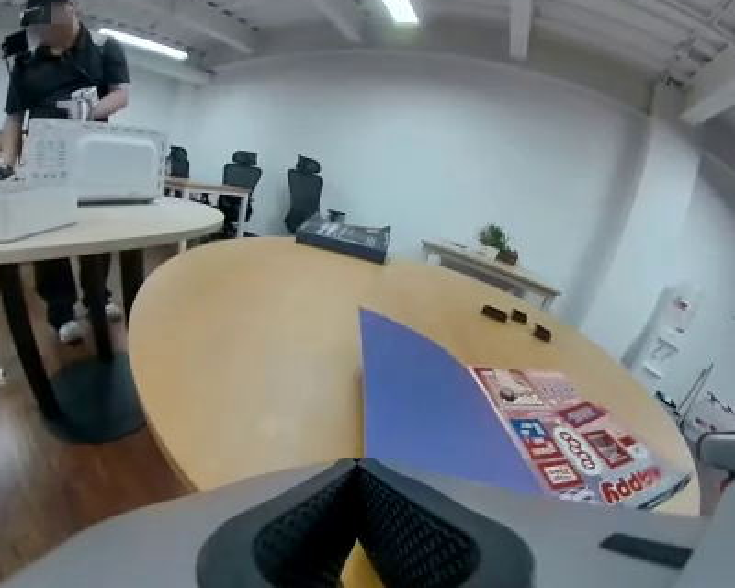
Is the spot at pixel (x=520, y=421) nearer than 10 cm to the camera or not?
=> No.
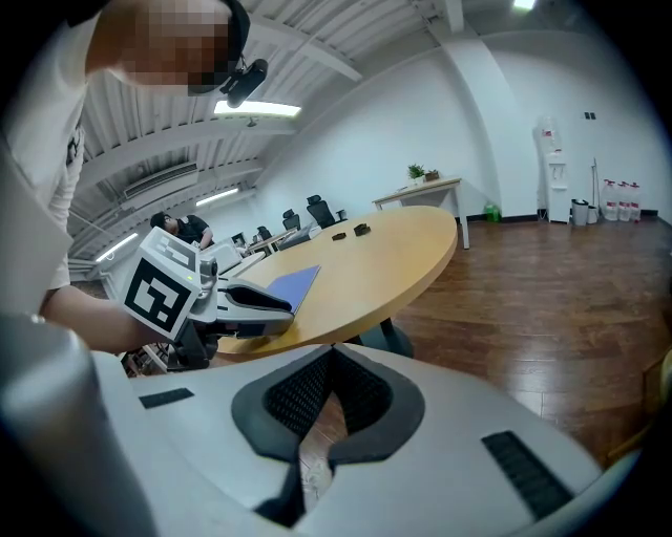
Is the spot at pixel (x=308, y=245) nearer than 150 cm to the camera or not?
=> Yes.
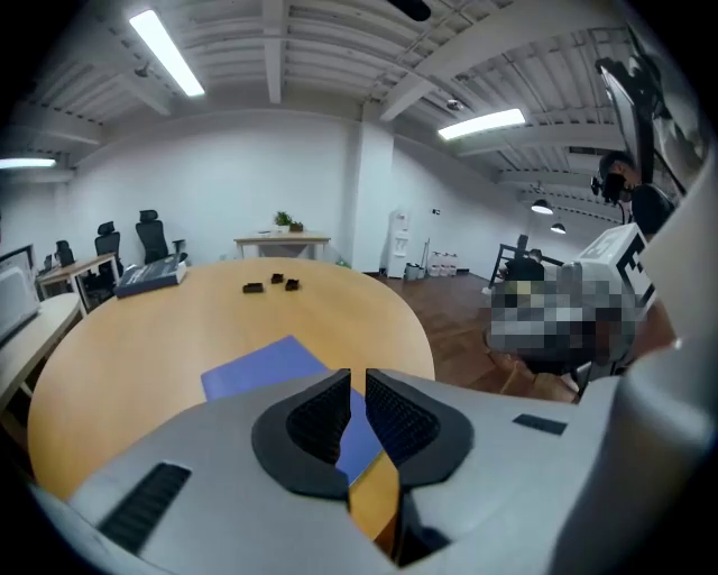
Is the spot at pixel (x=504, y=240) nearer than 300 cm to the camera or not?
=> No.
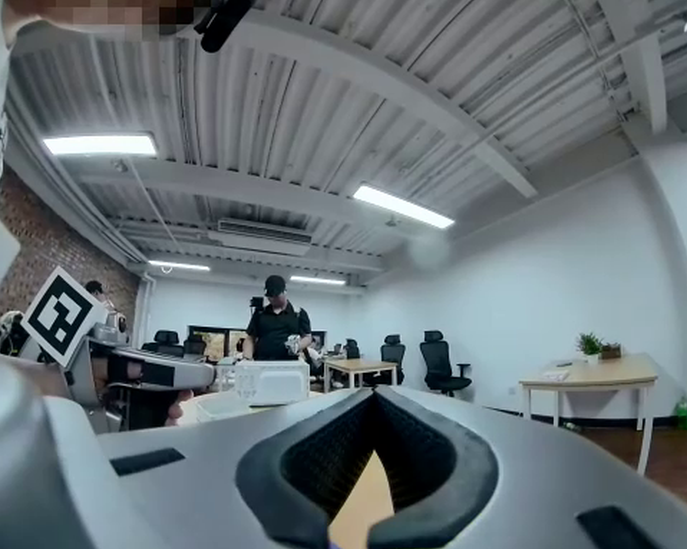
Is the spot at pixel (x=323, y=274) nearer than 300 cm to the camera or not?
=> No.
